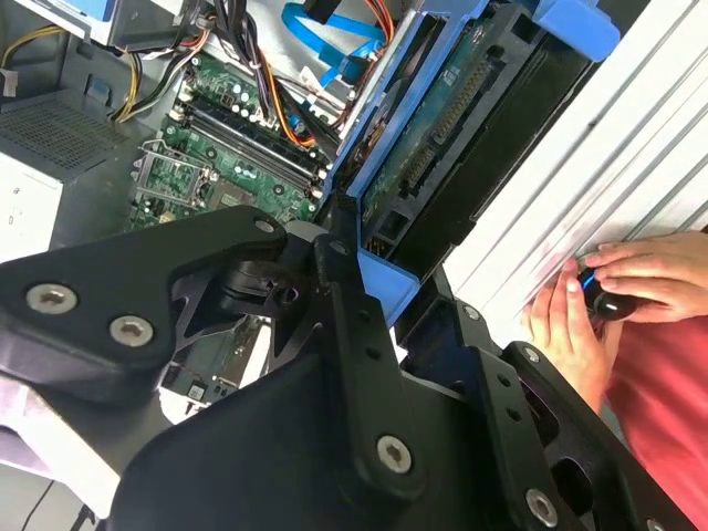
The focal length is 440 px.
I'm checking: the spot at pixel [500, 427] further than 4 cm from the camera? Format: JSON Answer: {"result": true}
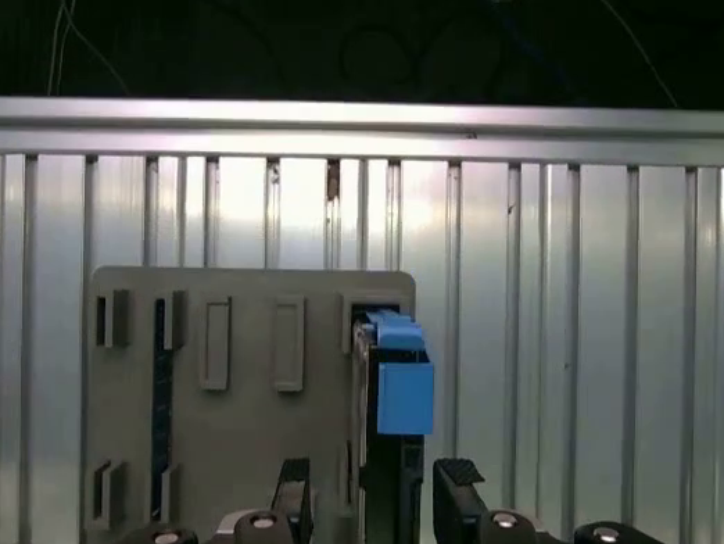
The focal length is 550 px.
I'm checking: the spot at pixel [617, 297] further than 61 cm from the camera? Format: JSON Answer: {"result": false}
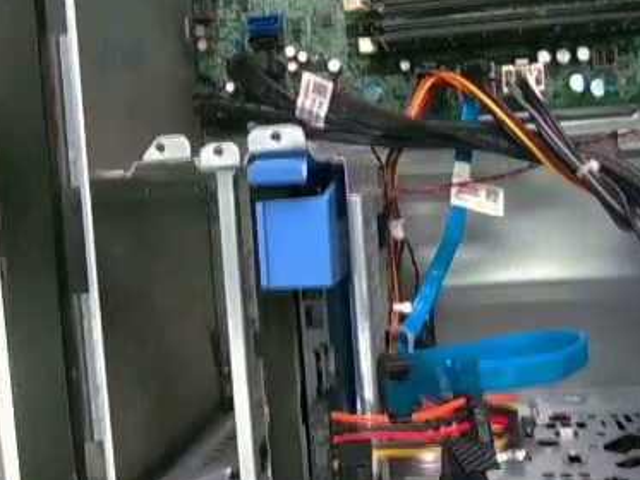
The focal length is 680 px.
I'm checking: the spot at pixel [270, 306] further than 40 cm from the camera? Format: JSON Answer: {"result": false}
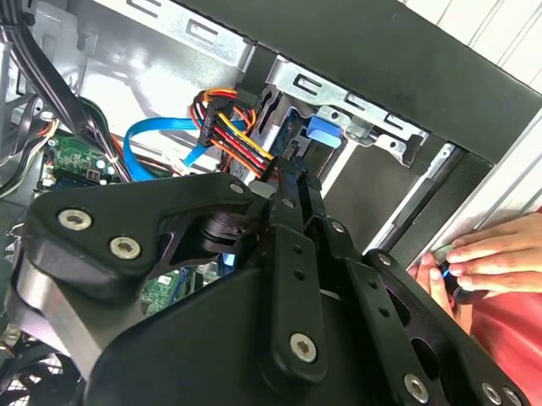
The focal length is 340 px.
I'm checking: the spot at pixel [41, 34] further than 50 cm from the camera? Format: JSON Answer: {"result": false}
